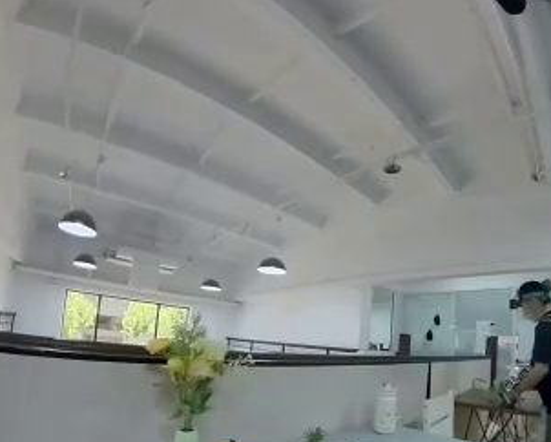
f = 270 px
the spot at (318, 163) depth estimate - 4.09 meters.
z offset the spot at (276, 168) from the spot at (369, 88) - 2.00 meters.
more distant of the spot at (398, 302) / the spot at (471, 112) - The spot at (398, 302).
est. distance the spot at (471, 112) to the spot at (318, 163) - 2.11 meters.
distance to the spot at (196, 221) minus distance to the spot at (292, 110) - 2.04 meters.
